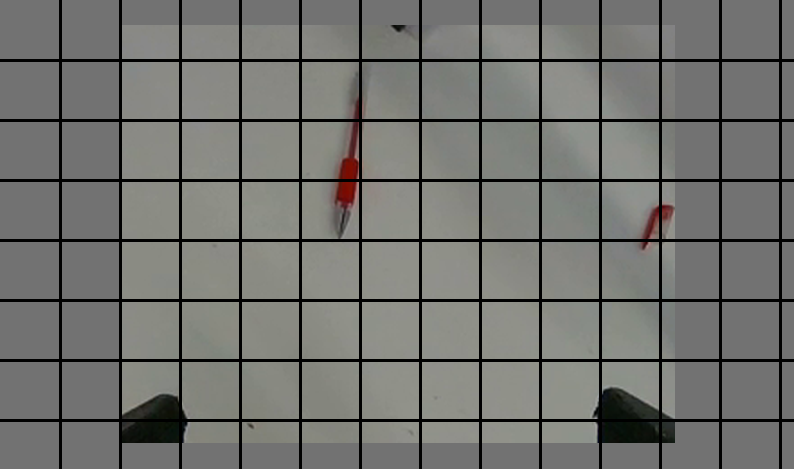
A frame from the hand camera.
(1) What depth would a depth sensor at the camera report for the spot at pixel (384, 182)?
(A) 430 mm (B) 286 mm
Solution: A
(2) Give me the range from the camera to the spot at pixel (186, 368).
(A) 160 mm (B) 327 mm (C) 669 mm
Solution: B
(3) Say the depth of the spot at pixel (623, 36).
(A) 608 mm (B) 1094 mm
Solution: A
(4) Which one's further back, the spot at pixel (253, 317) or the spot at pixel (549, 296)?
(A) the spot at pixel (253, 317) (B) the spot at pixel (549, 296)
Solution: B
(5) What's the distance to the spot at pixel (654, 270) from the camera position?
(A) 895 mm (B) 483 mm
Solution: B
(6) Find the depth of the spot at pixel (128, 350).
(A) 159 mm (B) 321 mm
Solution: B
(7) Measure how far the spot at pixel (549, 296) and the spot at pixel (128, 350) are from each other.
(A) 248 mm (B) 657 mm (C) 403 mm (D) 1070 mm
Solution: A
